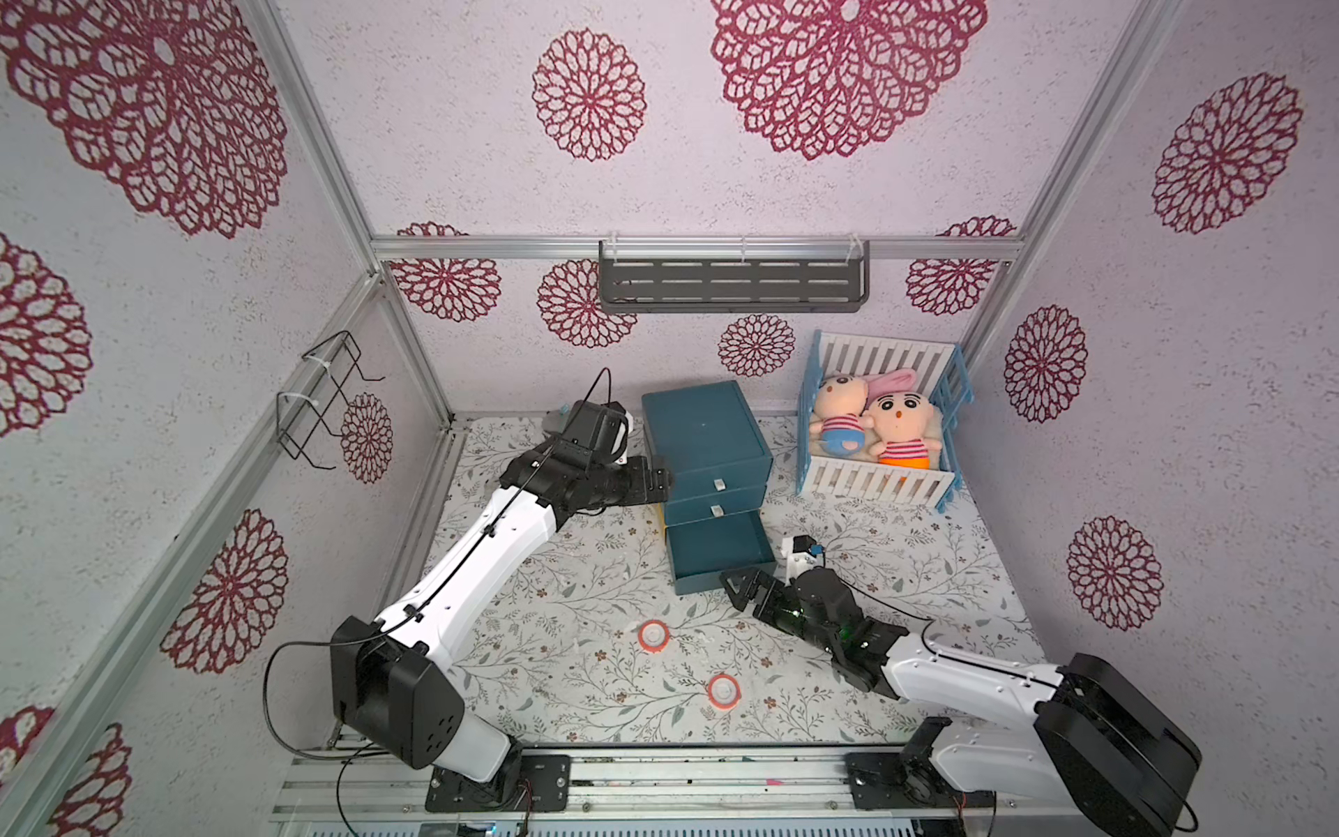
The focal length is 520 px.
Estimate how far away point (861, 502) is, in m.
1.086
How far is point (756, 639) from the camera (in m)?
0.897
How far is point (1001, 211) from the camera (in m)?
0.928
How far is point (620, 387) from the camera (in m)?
1.232
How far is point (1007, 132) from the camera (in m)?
0.831
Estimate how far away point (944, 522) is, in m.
1.055
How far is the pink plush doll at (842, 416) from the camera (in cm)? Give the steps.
Edge pixels: (835, 455), (850, 377)
Physical size ~ 16.8 cm
Size in the image = sqrt((850 - 835)**2 + (455 - 377)**2) = 79 px
Depth = focal length * physical size / size in the image = 520 * 16.8 / 79 = 110.6 cm
